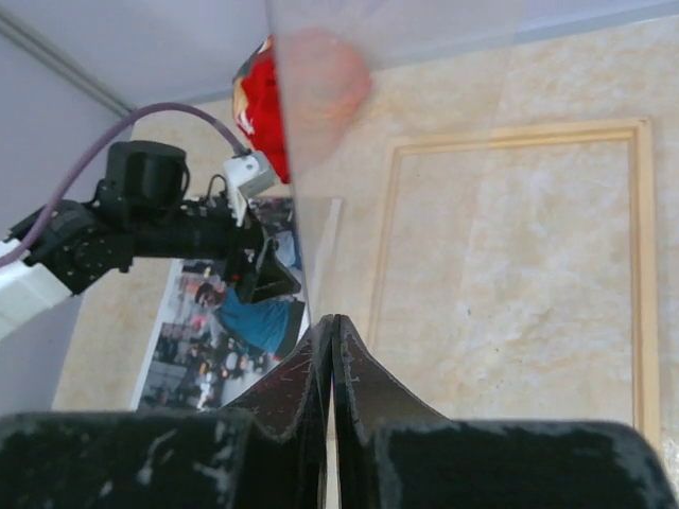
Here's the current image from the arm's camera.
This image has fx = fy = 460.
The point at x=343, y=334 or the point at x=70, y=147, which one's closer? It looks like the point at x=343, y=334 is nearer.
Which one is less deep in the scene, the point at x=492, y=418 or the point at x=474, y=209? Should be the point at x=492, y=418.
Depth to the point at x=644, y=238, please. [metres] No need to be exact. Maybe 0.51 metres.
What distance separates the point at x=268, y=104 from the camera? [metres] No need to be exact. Estimated at 0.70 metres.
Tell me how far into the scene the point at x=488, y=54 sits, measured from the camera. [metres] No need to be exact. It's about 0.65 metres away.
What's the distance between the point at x=70, y=147 and the point at x=268, y=104? [metres] No need to be exact. approx 0.49 metres
